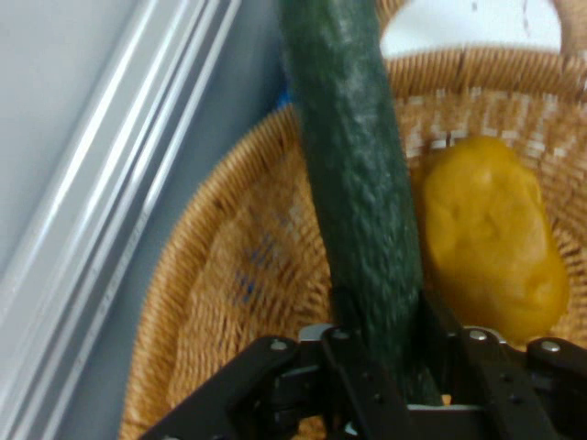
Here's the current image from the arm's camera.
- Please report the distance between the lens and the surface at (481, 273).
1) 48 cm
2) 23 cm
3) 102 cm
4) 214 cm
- 2
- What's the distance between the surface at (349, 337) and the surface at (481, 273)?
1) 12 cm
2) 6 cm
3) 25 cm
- 1
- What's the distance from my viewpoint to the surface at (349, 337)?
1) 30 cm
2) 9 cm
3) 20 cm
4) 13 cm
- 4
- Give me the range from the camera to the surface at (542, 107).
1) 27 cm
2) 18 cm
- 1
